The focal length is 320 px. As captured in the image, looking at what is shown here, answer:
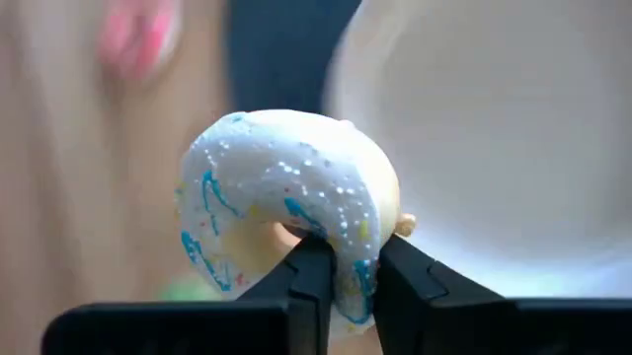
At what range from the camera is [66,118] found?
0.199m

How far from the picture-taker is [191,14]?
7.91 inches

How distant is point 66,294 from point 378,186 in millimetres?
211

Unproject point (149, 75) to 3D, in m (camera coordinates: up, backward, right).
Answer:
(0.065, -0.199, -0.107)

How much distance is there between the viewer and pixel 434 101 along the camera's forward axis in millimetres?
185

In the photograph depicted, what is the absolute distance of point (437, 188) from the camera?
0.597 ft

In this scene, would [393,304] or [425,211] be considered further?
[425,211]

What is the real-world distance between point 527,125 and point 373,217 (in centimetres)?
15.1

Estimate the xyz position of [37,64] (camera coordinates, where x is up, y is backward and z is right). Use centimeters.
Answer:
(7.3, -20.2, -18.1)

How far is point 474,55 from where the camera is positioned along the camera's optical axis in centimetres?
17.7

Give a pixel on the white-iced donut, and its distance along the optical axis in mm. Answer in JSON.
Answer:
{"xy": [286, 197], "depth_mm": 86}

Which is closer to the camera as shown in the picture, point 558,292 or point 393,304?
point 393,304

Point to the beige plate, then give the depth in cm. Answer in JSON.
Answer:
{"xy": [494, 148], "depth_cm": 18.2}

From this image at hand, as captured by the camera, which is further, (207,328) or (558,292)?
(558,292)

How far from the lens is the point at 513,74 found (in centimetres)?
18.1

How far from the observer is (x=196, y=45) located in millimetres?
199

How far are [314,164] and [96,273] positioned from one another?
183mm

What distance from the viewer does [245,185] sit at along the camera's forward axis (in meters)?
0.089

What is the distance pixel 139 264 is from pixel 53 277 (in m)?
0.054
